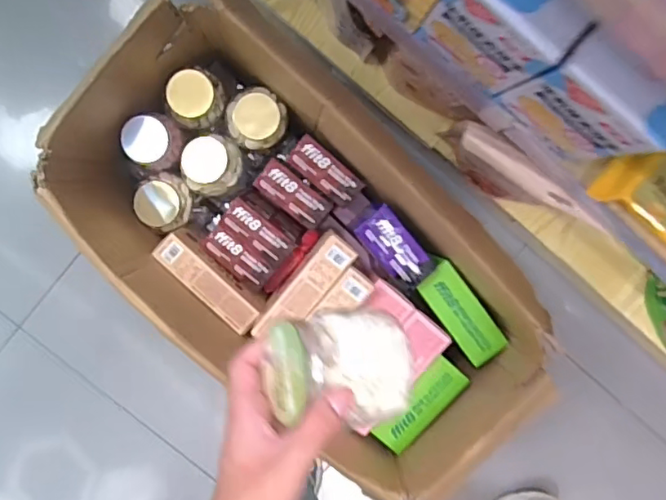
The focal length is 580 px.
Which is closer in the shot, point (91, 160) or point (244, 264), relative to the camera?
point (91, 160)

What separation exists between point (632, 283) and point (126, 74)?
0.809m

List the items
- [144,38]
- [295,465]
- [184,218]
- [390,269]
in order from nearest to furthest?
[295,465] → [144,38] → [390,269] → [184,218]

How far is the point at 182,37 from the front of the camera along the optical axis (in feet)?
2.361

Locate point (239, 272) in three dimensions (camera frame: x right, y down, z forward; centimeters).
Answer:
(-13.1, 3.1, 80.5)

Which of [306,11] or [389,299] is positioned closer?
[389,299]

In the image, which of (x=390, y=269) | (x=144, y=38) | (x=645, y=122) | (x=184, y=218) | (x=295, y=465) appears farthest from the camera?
(x=184, y=218)

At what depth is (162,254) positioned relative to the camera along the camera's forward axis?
75.9 centimetres

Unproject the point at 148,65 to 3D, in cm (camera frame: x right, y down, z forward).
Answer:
(-22.6, -22.4, 70.2)

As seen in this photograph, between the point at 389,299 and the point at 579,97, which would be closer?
the point at 579,97

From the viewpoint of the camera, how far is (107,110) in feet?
2.245

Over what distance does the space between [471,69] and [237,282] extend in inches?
17.03

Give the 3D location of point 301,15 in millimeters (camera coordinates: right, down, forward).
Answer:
(-48, -355, 885)

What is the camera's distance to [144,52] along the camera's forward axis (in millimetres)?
670

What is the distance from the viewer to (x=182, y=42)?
73.3 cm

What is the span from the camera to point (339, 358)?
0.408 m

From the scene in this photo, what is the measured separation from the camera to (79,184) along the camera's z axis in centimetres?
66.5

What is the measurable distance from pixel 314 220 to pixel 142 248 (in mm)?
232

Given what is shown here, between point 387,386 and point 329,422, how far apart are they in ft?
0.198

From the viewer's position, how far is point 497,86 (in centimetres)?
51.2

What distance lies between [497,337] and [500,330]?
0.013 meters

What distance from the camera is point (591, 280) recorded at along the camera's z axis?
95.2cm

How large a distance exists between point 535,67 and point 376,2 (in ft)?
0.571
